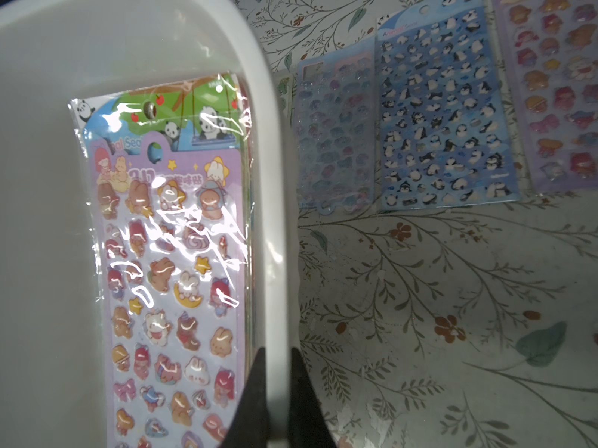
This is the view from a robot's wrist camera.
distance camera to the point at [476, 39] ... 0.245 meters.
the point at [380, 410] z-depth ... 0.197 meters.
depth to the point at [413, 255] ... 0.217 meters.
